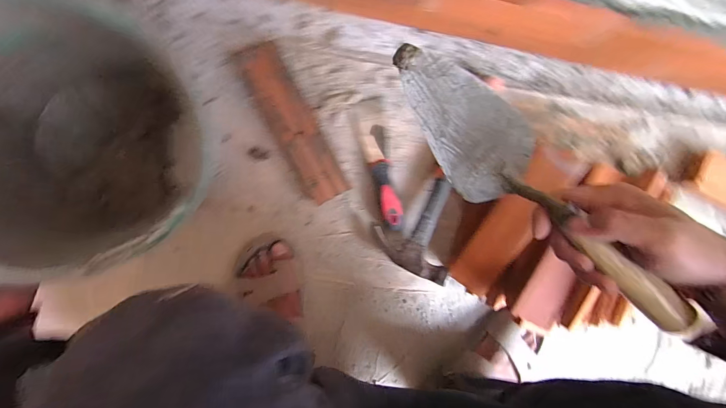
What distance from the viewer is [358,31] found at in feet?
1.57

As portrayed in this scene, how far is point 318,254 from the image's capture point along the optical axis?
1.717 ft

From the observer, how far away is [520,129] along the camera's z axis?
0.956 feet

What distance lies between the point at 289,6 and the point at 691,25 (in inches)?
19.86

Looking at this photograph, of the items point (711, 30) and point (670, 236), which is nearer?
point (670, 236)

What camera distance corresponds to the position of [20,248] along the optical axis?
331 mm

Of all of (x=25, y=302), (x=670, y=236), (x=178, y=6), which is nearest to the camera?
(x=670, y=236)

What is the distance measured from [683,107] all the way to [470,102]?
475 mm

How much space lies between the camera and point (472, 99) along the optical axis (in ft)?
0.91

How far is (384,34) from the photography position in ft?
1.59

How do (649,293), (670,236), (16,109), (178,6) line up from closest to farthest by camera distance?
(670,236)
(649,293)
(16,109)
(178,6)

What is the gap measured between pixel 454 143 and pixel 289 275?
32.7cm

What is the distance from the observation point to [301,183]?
0.49 metres

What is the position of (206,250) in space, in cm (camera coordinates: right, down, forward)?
(-25.3, 7.5, 52.6)

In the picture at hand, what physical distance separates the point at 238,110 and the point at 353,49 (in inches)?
7.53

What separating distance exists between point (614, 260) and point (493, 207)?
205mm

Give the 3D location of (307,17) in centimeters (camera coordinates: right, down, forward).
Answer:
(-8.0, -26.9, 47.0)

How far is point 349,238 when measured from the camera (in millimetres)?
519

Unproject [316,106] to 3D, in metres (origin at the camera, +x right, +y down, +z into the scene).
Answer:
(-0.067, -0.141, 0.473)

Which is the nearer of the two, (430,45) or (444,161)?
(444,161)

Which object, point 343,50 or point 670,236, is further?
point 343,50

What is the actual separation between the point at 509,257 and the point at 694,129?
1.234ft

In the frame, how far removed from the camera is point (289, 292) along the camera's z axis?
0.49m
